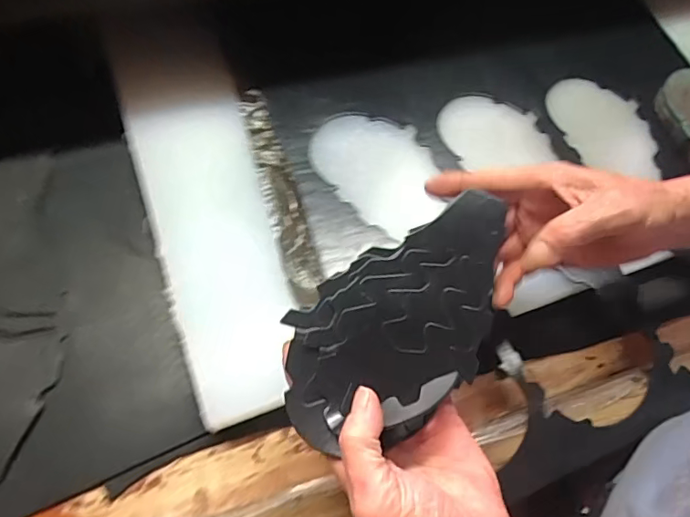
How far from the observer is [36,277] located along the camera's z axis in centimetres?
43.7

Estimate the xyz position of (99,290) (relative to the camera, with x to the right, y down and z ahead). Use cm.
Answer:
(-18.8, 2.5, 43.5)

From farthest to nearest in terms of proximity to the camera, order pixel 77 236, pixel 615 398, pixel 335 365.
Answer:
pixel 77 236
pixel 615 398
pixel 335 365

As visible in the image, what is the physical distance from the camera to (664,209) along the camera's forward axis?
300mm

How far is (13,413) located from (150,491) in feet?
0.35

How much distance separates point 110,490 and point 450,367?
24.6 centimetres

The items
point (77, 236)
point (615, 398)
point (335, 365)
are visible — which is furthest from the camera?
point (77, 236)

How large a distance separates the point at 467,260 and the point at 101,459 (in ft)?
0.93

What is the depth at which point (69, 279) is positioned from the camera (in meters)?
0.44

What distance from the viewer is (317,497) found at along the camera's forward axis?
13.91 inches

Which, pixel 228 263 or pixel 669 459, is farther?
pixel 228 263

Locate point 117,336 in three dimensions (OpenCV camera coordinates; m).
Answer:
(-0.167, 0.059, 0.417)

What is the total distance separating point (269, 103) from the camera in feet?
1.58

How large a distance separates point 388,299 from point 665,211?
18.4 cm

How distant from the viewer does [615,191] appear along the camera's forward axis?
293 mm

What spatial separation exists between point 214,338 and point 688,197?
34.3 centimetres

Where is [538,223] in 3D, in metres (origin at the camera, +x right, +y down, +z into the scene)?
(0.133, -0.024, 0.338)

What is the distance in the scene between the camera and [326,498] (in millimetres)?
353

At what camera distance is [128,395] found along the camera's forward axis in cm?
39.9

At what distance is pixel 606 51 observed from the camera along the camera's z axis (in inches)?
22.11

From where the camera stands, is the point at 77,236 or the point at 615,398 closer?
the point at 615,398

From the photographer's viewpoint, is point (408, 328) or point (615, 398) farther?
point (615, 398)

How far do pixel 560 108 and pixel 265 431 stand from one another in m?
0.39
